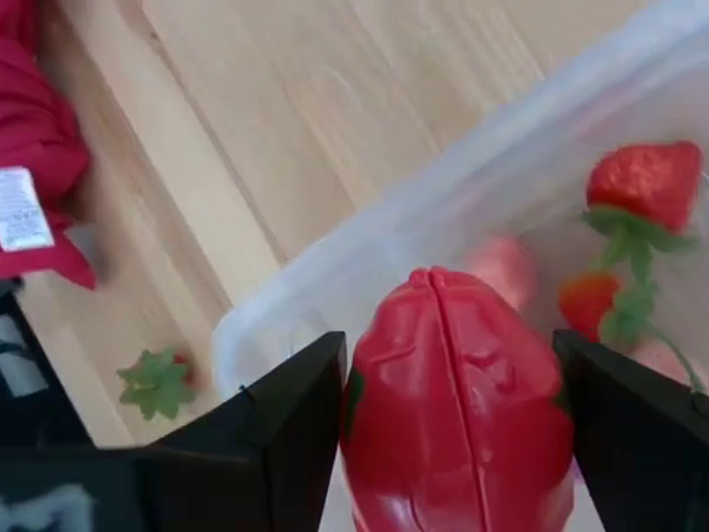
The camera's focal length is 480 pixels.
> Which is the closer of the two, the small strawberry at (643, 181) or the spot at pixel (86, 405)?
the small strawberry at (643, 181)
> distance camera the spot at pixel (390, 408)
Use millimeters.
80 millimeters
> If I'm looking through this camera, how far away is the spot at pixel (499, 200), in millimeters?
180 millimeters
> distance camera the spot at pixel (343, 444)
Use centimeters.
8.8 centimeters
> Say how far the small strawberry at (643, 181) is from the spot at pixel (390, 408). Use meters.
0.103 meters
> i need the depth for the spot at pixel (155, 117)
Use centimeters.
26.7 centimeters
